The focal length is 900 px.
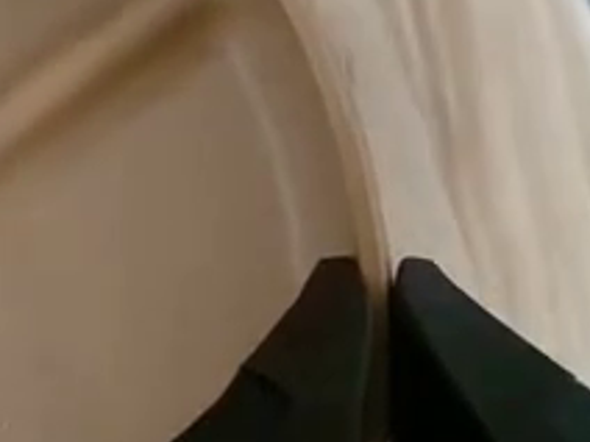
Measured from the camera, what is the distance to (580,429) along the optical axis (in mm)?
69

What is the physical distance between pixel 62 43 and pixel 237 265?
4.0 cm

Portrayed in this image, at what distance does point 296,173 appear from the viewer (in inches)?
4.77

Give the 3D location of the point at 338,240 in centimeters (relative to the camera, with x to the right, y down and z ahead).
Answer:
(0.5, 0.2, 11.7)

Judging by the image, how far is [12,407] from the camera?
12.8 cm

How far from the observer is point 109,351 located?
12.6cm

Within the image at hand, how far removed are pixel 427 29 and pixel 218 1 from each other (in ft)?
0.323

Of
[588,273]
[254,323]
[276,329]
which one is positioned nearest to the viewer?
[276,329]

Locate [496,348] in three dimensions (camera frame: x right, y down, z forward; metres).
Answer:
(0.018, 0.011, 0.083)

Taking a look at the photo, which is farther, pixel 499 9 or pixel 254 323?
pixel 499 9

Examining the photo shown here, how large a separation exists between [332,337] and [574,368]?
139mm

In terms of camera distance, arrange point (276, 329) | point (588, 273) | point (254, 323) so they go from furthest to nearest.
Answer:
point (588, 273) > point (254, 323) > point (276, 329)

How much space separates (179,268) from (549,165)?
0.117m

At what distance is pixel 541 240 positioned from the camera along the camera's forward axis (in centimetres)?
21.0

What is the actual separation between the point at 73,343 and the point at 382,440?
2.03 inches

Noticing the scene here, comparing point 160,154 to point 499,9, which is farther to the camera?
point 499,9

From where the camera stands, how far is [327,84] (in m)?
0.113

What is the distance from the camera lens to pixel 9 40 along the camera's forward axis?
125 mm

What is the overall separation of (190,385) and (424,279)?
0.040m

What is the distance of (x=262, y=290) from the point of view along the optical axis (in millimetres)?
123

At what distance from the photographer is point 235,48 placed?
122 mm

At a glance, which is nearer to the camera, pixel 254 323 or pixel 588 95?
pixel 254 323

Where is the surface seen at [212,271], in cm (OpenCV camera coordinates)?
(-1.1, 0.7, 12.4)
